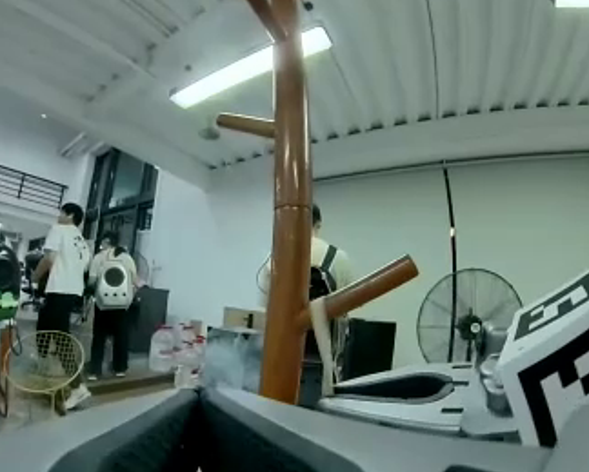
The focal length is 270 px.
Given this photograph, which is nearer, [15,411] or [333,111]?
[15,411]

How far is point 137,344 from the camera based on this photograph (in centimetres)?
327.5

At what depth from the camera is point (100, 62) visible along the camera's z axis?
2.001m

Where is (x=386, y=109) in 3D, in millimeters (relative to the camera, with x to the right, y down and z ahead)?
(1052, -1363, 3030)

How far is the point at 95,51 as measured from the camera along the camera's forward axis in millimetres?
1859

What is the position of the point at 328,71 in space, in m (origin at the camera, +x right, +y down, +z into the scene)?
(0.385, -1.528, 2.502)

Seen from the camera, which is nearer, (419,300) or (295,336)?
(295,336)

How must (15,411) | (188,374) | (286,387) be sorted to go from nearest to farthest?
(286,387), (15,411), (188,374)

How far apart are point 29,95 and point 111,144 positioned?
1.199m

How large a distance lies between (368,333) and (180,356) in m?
2.082

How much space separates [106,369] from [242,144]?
3.383 metres

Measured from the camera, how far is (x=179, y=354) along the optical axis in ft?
9.236

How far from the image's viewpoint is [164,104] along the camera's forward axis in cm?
276.4

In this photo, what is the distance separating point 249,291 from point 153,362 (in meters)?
1.597

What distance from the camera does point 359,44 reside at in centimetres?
217.4

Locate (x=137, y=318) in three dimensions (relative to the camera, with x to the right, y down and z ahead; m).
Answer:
(-2.168, 1.187, 3.322)

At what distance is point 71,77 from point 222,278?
328.2 cm

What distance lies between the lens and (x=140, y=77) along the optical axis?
2.083 m

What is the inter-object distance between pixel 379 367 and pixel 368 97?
253.3 centimetres

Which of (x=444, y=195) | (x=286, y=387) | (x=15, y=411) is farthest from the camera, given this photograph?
(x=444, y=195)

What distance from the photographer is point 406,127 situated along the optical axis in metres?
3.288

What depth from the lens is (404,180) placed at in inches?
133.19
